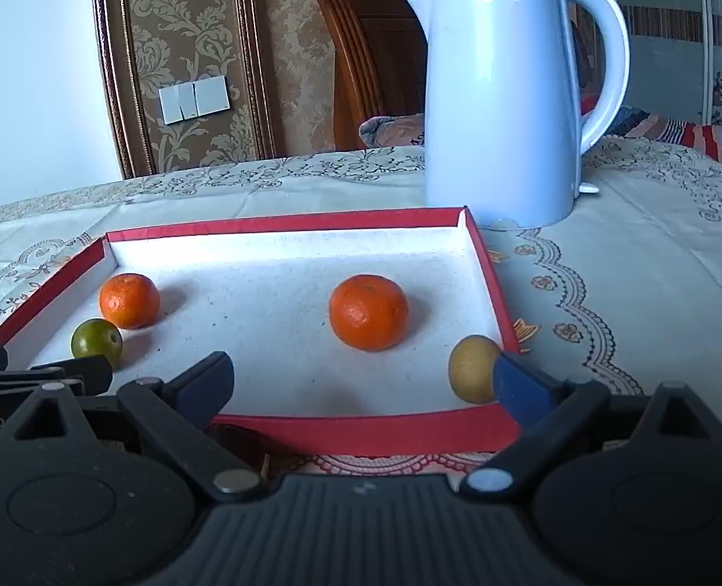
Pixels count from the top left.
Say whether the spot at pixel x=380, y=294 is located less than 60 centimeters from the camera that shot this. yes
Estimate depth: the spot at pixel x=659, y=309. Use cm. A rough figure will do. Depth: 23 centimeters.
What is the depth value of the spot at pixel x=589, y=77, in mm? I'd say 2059 millimeters.
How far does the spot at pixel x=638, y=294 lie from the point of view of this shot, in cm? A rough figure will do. The spot at pixel x=638, y=294 sits about 25 centimeters away.
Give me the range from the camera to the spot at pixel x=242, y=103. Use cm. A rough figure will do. About 100 centimeters from the camera.
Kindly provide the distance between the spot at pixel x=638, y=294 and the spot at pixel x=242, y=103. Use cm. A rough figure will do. I'd say 102 centimeters.
